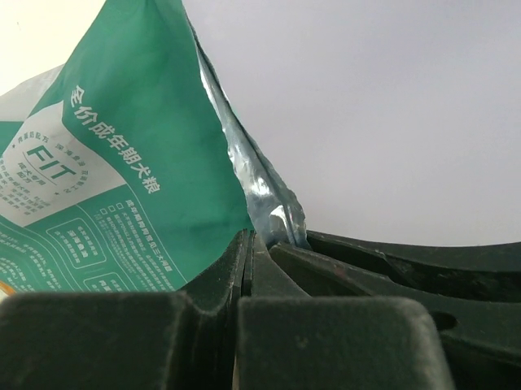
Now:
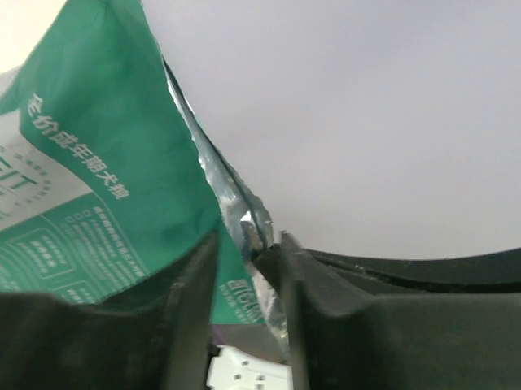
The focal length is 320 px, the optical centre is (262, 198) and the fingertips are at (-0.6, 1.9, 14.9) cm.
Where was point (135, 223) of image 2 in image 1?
[164, 218]
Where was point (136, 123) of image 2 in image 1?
[171, 115]
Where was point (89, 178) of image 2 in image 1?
[124, 170]
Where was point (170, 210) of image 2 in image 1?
[198, 205]
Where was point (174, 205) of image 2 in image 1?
[202, 200]
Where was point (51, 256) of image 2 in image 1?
[85, 247]
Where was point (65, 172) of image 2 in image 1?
[102, 163]
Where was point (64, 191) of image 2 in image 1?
[100, 182]
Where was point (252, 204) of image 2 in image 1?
[285, 198]
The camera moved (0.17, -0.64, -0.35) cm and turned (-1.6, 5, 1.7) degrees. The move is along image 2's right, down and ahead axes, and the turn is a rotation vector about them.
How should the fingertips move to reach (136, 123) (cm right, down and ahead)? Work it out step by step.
Same point in image 1: (171, 115)
Lens distortion: small
Without the rotation = (171, 115) rotated by (1.6, -5, -1.7) degrees = (136, 106)
Shift in y = 106 - 123 = -17 px
Pixels from centre = 106 - 198 = -92 px
Depth = (focal length · move down - pixels from centre · move ahead) / shift = (320 · (-0.64) - (-92) · (-0.35)) / (-17) = (-204.8 - 32.2) / (-17) = -237 / (-17) = 13.9 cm
Right of the camera = (x - centre x) · depth / focal length = (136 - 262) · 13.9 / 320 = -5.5 cm
Down from the camera = (y - centre y) · depth / focal length = (123 - 198) · 13.9 / 320 = -3.3 cm
From the fingertips = (right, down, depth) - fingertips = (-5.5, -3.3, 13.9) - (-0.6, 1.9, 14.9) = (-4.9, -5.2, -1.0) cm
Is that point where the fingertips would close? no
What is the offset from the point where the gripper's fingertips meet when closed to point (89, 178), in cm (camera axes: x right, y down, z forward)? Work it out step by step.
Same point in image 1: (124, 170)
Lens distortion: small
Without the rotation = (124, 170) rotated by (1.6, -5, -1.7) degrees = (88, 164)
Shift in y = 164 - 178 = -14 px
Pixels from centre = 164 - 198 = -34 px
Depth = (focal length · move down - pixels from centre · move ahead) / shift = (320 · (-0.64) - (-34) · (-0.35)) / (-14) = (-204.8 - 11.9) / (-14) = -216.7 / (-14) = 15.5 cm
Right of the camera = (x - centre x) · depth / focal length = (89 - 262) · 15.5 / 320 = -8.4 cm
Down from the camera = (y - centre y) · depth / focal length = (178 - 198) · 15.5 / 320 = -1.0 cm
From the fingertips = (right, down, depth) - fingertips = (-8.4, -1.0, 15.5) - (-0.6, 1.9, 14.9) = (-7.8, -2.9, 0.6) cm
Is that point where the fingertips would close? no
